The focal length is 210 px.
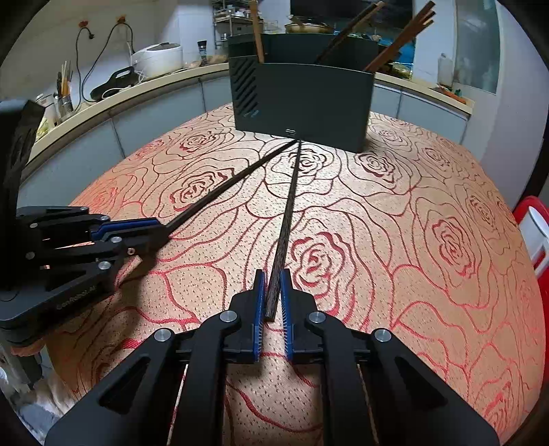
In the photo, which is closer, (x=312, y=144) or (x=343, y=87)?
(x=343, y=87)

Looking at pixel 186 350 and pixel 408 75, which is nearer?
pixel 186 350

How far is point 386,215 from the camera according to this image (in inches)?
6.79

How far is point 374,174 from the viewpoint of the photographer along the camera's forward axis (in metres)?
0.221

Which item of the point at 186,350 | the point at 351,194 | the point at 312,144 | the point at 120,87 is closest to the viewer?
the point at 186,350

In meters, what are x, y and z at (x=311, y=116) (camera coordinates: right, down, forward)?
(0.052, -0.146, 0.255)

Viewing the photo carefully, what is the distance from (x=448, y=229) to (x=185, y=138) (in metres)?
0.387

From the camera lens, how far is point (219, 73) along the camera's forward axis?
78.3 centimetres

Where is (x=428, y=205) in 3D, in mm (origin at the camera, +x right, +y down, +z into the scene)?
(168, -21, 183)

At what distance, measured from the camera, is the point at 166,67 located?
2.530 feet

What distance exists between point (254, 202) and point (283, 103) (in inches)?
6.58

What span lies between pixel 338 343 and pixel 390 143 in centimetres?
33.7

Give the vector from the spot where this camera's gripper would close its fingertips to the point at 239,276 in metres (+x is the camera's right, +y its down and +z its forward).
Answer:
(-0.023, -0.003, 0.005)

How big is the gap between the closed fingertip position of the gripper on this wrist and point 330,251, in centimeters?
4.7

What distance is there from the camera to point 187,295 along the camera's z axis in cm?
12.3

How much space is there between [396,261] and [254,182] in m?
0.151

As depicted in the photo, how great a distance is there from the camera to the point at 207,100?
80.3 cm

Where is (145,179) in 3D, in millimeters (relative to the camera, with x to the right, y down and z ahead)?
(-159, -57, 226)

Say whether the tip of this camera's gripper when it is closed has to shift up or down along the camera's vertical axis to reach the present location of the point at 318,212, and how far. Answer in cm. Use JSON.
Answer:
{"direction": "up", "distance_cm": 4.7}

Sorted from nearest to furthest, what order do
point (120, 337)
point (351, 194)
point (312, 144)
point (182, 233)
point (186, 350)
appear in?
point (186, 350) < point (120, 337) < point (182, 233) < point (351, 194) < point (312, 144)

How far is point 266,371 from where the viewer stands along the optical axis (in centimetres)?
9.1

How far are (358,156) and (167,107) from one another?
2.418 ft

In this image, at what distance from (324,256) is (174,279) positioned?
10.6 cm

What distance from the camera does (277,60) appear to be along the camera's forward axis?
0.807 feet

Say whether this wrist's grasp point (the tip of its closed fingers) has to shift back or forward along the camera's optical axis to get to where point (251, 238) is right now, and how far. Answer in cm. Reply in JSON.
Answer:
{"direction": "forward", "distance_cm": 2.8}

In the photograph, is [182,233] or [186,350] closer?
[186,350]

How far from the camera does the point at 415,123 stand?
0.782 metres
